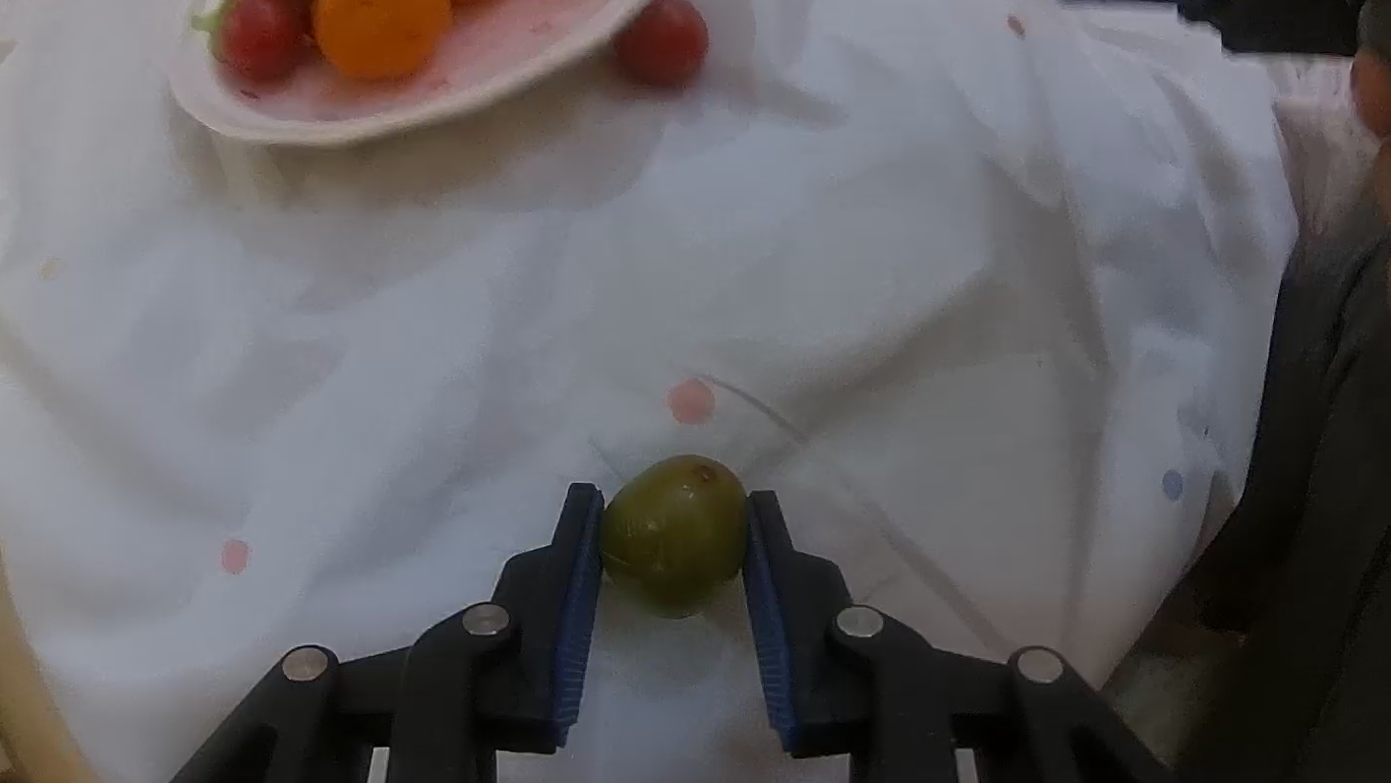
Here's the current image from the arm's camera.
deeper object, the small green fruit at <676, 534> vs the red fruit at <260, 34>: the red fruit
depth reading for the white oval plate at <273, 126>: 14.0 cm
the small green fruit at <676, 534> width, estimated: 3.1 cm
